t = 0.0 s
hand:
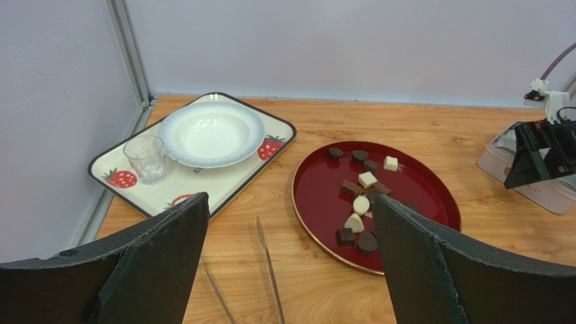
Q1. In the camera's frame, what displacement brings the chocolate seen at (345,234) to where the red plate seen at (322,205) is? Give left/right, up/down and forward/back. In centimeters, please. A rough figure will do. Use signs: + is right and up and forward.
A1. -3, 4, 6

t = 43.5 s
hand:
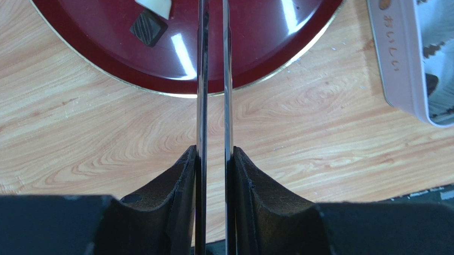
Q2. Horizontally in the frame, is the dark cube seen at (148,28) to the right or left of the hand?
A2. left

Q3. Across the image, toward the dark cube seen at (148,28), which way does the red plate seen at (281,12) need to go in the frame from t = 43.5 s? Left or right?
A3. left

